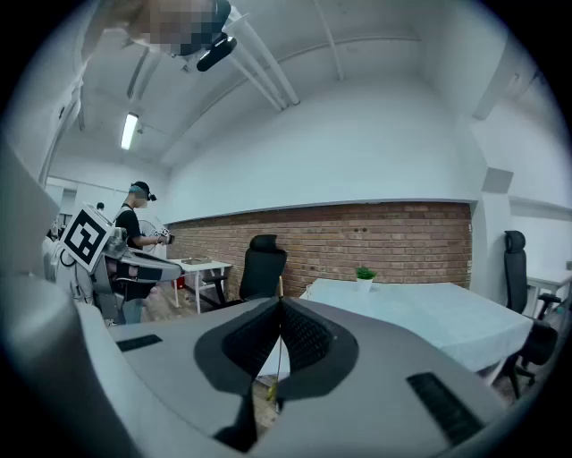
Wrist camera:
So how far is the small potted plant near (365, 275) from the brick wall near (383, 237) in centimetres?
Approx. 42.6 centimetres

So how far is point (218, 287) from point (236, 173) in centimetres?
Approx. 136.8 centimetres

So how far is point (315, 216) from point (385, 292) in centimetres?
Approx. 85.4 centimetres

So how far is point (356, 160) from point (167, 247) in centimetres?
Approx. 431.4 centimetres

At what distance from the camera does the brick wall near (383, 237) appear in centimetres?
Approx. 97.1 centimetres

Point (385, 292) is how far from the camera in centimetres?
Approx. 74.6 centimetres

